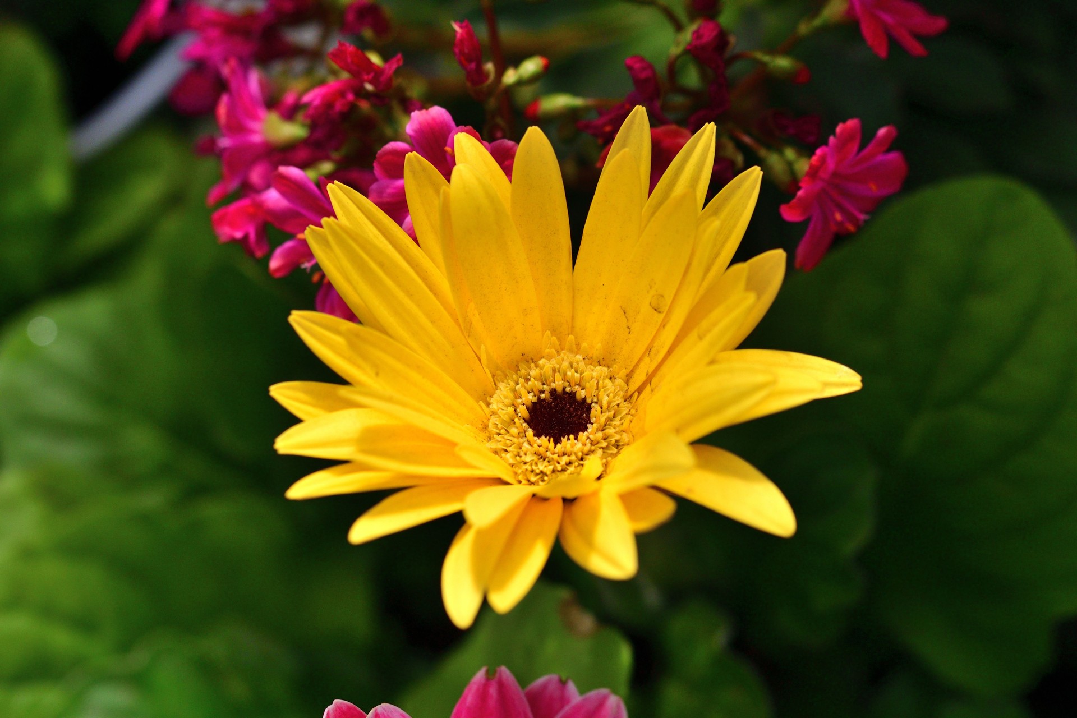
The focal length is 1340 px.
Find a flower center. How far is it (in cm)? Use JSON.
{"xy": [558, 414], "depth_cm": 21.9}
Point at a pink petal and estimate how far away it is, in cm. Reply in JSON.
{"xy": [432, 136], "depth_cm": 19.4}
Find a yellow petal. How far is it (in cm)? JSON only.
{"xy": [544, 228], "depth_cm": 19.7}
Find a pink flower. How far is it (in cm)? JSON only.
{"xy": [843, 187], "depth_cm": 20.1}
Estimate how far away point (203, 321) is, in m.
0.28
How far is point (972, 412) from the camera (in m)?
0.24
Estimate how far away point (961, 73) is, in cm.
25.5
